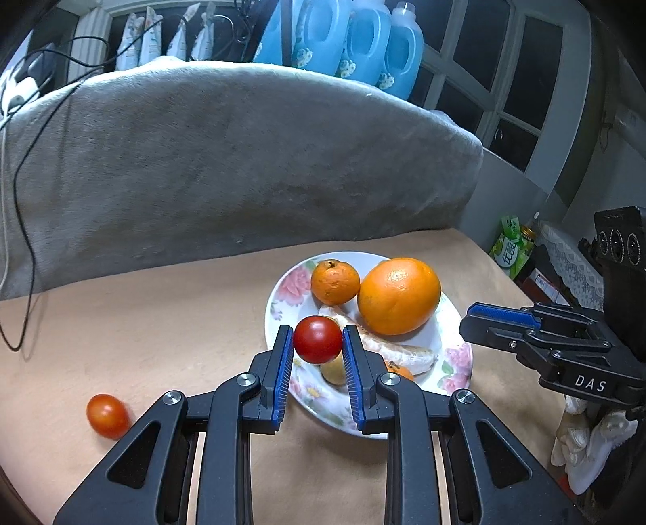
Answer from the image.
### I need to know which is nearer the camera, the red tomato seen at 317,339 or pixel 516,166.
red tomato seen at 317,339

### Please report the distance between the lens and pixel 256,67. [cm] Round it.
14

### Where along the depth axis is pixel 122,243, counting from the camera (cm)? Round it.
18

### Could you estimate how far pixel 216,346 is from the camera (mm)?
175

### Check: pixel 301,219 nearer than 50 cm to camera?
yep

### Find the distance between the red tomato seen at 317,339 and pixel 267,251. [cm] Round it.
18

